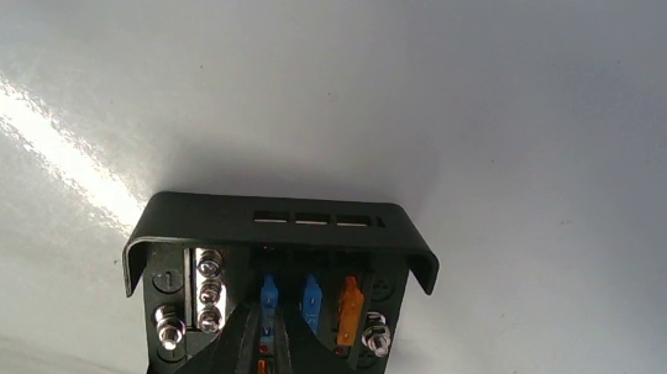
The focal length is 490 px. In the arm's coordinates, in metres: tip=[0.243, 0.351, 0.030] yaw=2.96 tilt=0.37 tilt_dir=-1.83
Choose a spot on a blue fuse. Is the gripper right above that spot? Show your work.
Blue fuse: pixel (311, 299)
Spot straight below the gripper: (257, 271)
Error right in the image ≈ 0.016 m
Error up in the image ≈ 0.012 m (measured in the arm's xy plane; from this camera angle, the point appears below the landing spot)
Image right, in the arm's axes = (cos(yaw), sin(yaw)) = (cos(2.96), sin(2.96)) = (-0.984, 0.181)
Image up, in the arm's axes = (-sin(yaw), cos(yaw)) = (-0.181, -0.984)
Move = error right × image right + error up × image up = 0.016 × (-0.984, 0.181) + 0.012 × (-0.181, -0.984) = (-0.018, -0.009) m
Goal = tip + move = (0.243, 0.351) + (-0.018, -0.009) = (0.225, 0.342) m
Length of the move = √((-0.018)² + (-0.009)²) = 0.02012 m
Lined up (within 0.02 m)? 0.02012 ≥ 0.02, so no
